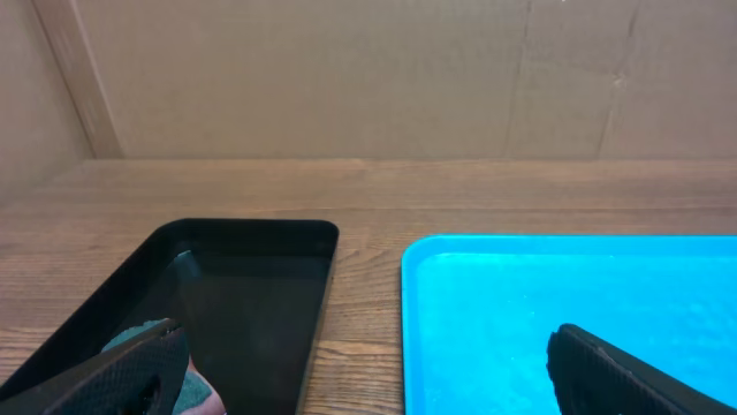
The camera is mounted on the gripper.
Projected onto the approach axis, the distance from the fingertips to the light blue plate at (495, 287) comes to 20.9 cm.
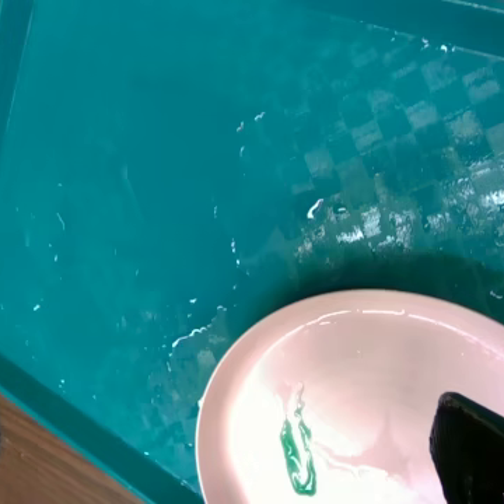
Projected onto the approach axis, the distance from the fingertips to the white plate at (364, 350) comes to 11.1 cm.
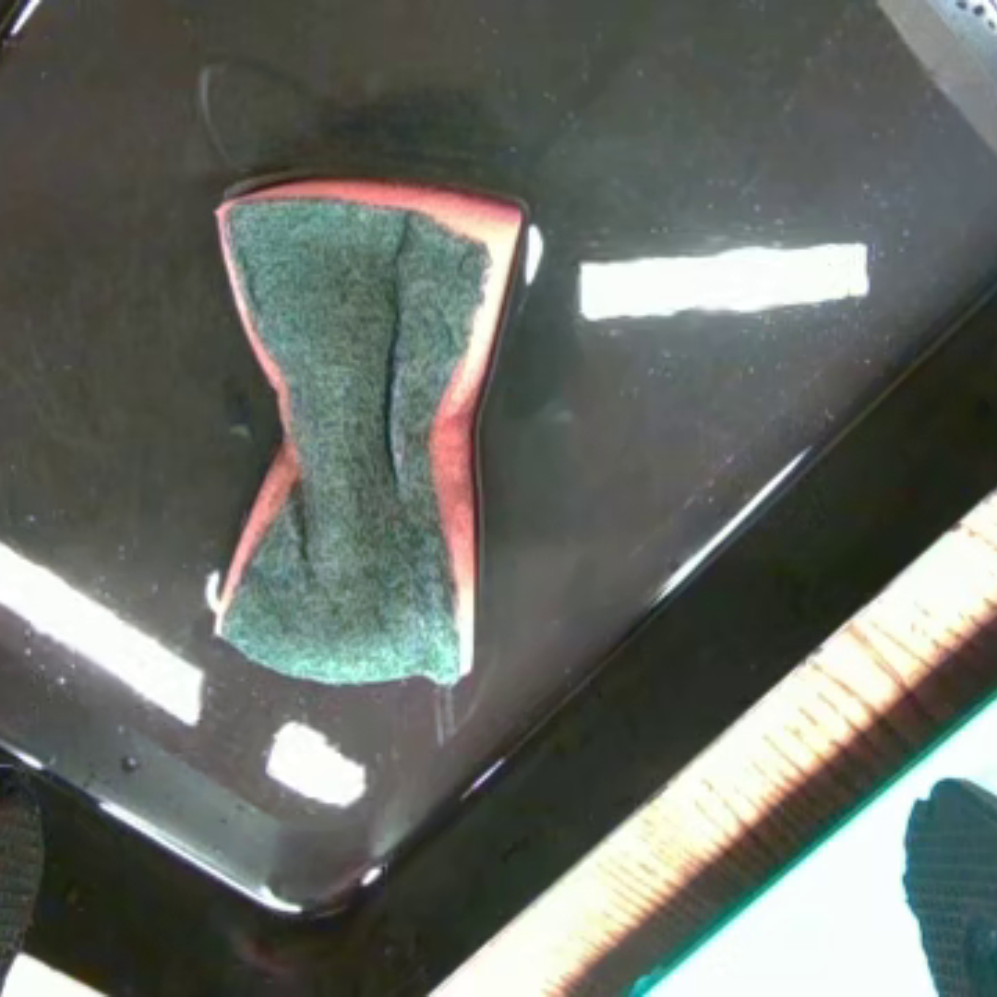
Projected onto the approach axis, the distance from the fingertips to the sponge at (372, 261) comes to 7.8 cm.
